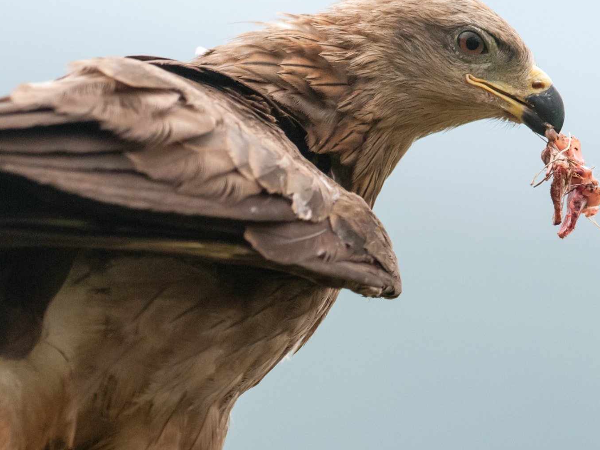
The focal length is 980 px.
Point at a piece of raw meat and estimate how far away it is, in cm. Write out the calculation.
Pixel: (570, 181)
Edges: (554, 130), (573, 229)
Span in pixels = sqrt((573 - 554)^2 + (229 - 130)^2) = 101 px
True span: about 3.6 cm
Distance = focal length * true span / span in pixels = 980 * 3.6 / 101 = 34.9 cm
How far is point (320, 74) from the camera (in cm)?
32.0
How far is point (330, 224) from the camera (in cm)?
25.5
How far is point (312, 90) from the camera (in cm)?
31.9
